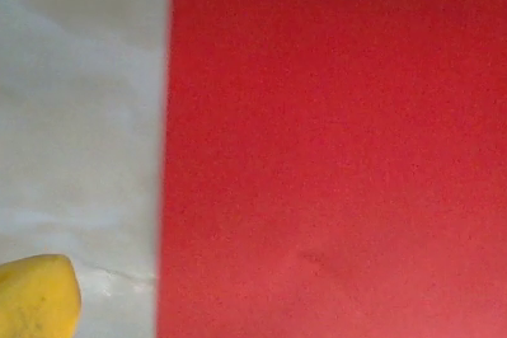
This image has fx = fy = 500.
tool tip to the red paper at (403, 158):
0.077 m
